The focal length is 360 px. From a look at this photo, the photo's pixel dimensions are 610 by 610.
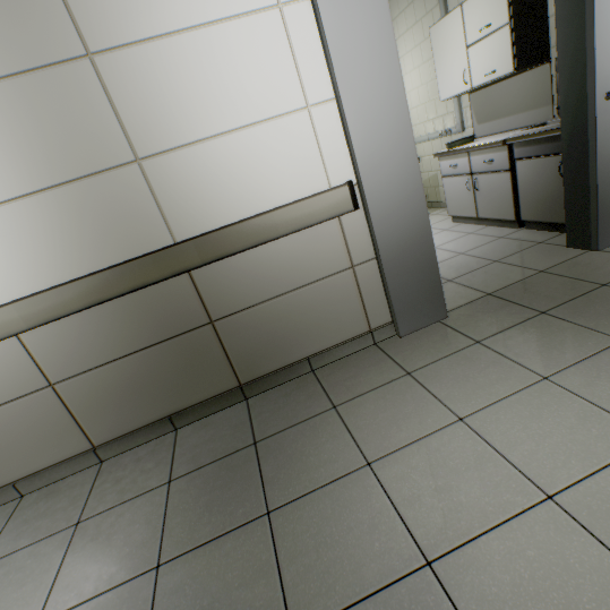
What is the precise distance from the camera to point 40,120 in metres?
1.85

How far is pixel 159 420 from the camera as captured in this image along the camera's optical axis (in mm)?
2425

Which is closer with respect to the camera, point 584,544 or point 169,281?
point 584,544

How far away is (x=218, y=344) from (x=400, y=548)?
1554mm

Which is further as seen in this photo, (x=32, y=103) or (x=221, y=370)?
(x=221, y=370)

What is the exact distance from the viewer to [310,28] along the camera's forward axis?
6.64ft

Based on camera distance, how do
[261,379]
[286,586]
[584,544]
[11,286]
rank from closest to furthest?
1. [584,544]
2. [286,586]
3. [11,286]
4. [261,379]

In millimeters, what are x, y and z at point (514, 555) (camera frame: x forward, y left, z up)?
(1143, -680, -811)

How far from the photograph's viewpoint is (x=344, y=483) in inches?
63.5

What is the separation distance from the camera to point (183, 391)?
94.9 inches

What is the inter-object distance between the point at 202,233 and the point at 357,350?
1.33 meters

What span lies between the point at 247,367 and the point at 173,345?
0.50 meters

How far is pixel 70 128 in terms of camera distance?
189cm

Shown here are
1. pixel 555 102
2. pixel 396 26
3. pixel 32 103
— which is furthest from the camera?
pixel 396 26

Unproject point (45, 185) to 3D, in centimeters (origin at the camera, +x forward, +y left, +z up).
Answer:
(193, 134, 62)

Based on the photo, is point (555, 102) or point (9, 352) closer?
point (9, 352)

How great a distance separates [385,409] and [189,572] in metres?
1.16

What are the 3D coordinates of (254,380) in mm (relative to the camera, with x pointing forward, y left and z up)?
(2516, 351, -529)

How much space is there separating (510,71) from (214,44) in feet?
9.90

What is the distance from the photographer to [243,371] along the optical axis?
2.48m

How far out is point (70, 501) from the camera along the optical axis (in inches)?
83.4

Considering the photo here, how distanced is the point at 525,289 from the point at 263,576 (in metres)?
2.53

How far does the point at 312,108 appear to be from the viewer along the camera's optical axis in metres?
2.13
